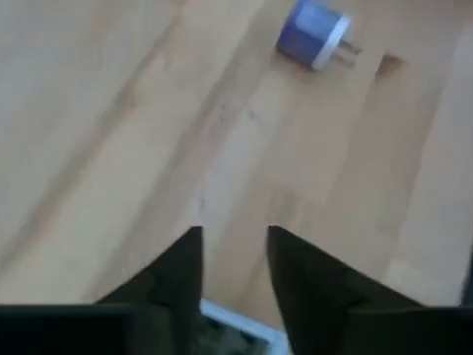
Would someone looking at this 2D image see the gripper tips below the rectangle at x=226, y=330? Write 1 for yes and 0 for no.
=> 0
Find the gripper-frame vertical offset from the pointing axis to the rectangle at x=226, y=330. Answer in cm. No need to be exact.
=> 6 cm down
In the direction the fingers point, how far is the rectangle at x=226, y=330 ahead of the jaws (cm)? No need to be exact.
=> About 2 cm
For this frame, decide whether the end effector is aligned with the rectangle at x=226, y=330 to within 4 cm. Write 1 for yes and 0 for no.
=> 0
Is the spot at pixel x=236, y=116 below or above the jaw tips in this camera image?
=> Above
